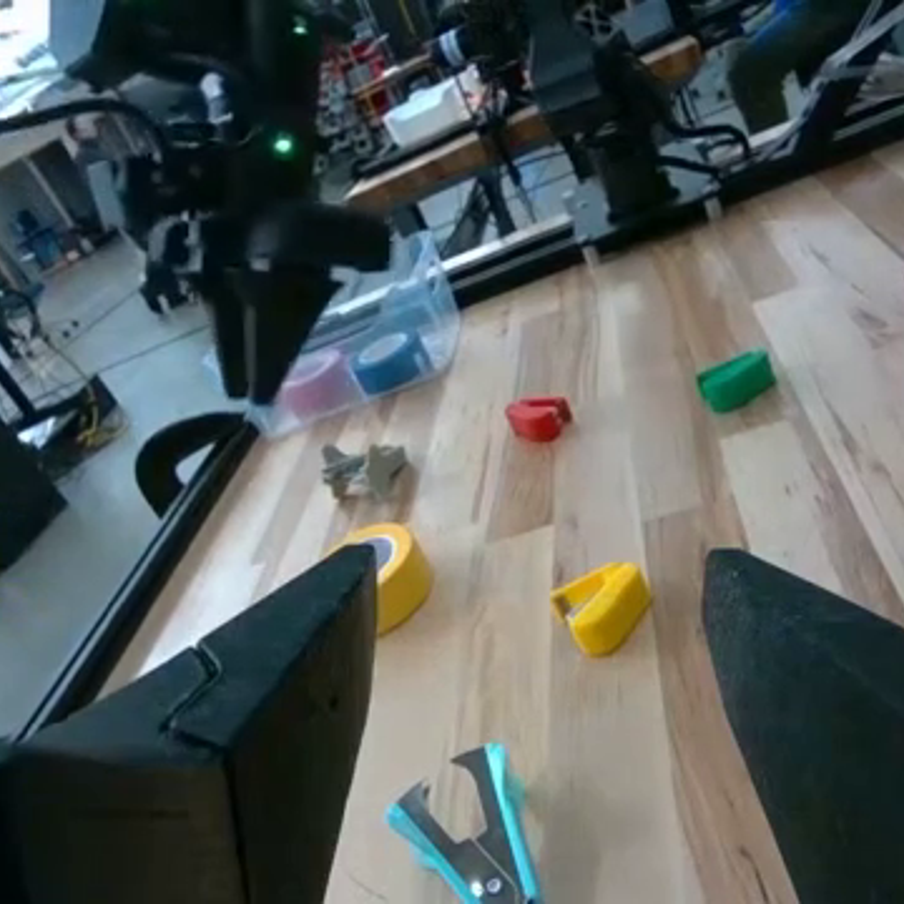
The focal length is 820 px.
Input: In the gripper frame, how far must I translate up or down so I'm aligned with the small metal-clawed stapler remover at x=483, y=865 in meters?
Output: 0.150 down
Input: For alignment with the small metal-clawed stapler remover at x=483, y=865, what lateral step should the arm take in meters?
Output: 0.008 to the left
Input: Estimate how far from the lens the small metal-clawed stapler remover at x=483, y=865 is. Report lengths in meters. Leave out the unit.
Output: 0.253
